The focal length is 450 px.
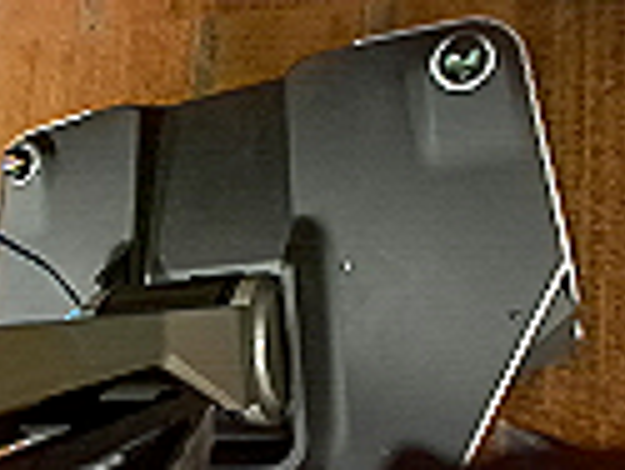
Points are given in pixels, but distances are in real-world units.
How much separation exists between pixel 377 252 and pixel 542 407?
398 mm

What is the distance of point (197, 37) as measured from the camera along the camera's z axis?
0.825m

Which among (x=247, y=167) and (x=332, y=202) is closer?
(x=332, y=202)

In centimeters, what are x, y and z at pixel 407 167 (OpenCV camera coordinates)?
(8.5, -6.1, 41.7)

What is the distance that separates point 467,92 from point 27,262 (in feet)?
1.732

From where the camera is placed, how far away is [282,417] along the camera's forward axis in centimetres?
37.8

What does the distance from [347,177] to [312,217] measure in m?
0.050

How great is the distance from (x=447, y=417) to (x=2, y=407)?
0.309 metres

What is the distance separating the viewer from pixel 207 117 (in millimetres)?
547

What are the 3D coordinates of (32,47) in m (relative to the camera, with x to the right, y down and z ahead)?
(-0.610, -0.410, 0.946)

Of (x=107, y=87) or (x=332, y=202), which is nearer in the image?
(x=332, y=202)

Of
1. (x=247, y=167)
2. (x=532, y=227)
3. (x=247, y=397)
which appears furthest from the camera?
(x=247, y=167)

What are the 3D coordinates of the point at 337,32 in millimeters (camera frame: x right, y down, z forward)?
(41, -339, 758)

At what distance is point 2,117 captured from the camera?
37.83 inches

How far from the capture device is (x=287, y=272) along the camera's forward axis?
0.399 metres

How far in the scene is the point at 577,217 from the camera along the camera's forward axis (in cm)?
63.8

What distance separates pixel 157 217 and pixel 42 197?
164 millimetres

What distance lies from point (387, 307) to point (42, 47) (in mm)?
966

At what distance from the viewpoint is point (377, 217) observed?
1.355ft

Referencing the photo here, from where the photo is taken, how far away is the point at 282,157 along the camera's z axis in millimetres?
488

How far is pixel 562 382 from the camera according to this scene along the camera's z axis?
24.55 inches

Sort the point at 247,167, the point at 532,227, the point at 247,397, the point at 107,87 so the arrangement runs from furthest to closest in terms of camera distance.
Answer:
the point at 107,87 → the point at 247,167 → the point at 532,227 → the point at 247,397

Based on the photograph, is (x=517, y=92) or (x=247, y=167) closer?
(x=517, y=92)
